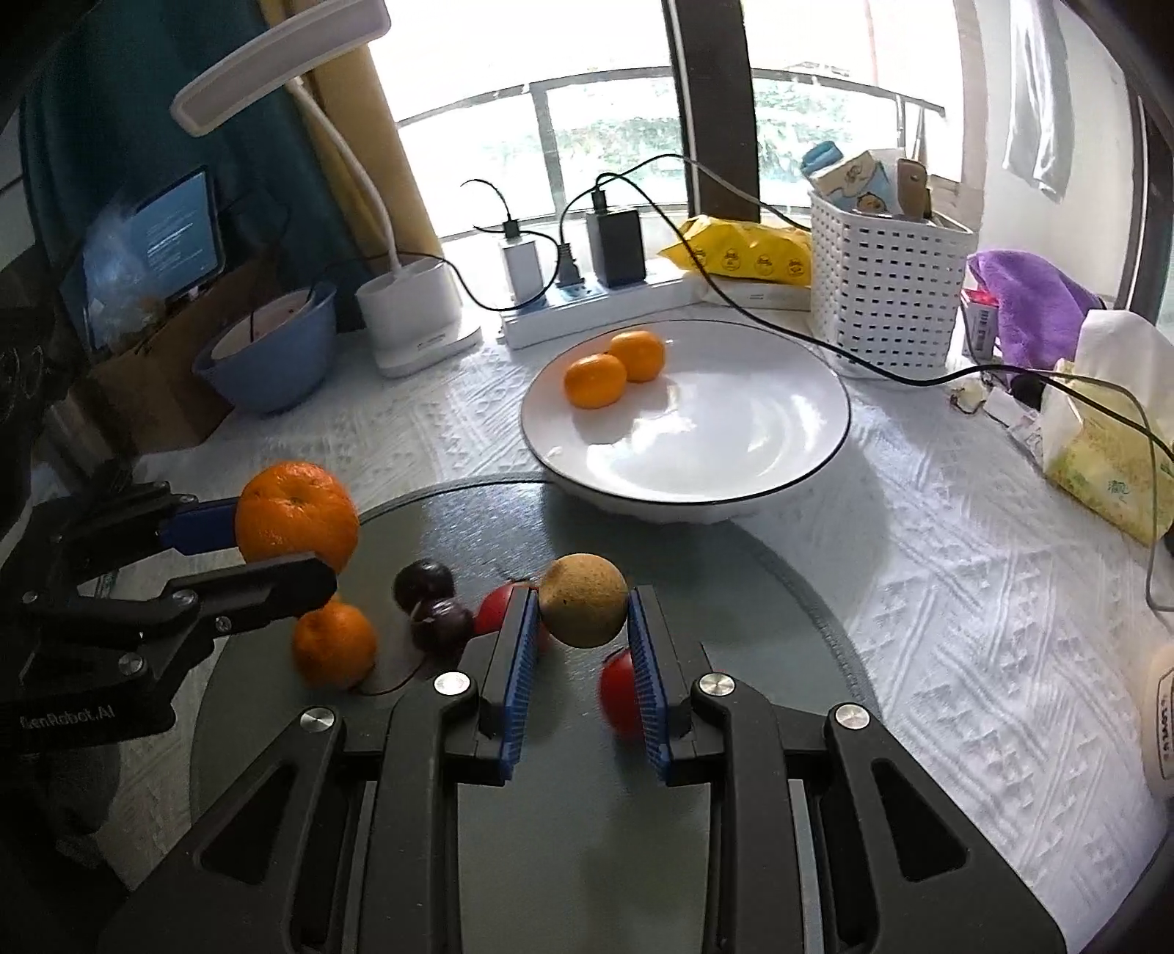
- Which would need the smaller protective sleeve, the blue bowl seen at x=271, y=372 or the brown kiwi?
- The brown kiwi.
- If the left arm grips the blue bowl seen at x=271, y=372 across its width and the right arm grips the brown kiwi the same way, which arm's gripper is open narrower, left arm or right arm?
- Right arm.
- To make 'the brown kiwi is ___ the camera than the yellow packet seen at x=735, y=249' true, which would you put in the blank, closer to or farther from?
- Closer to.
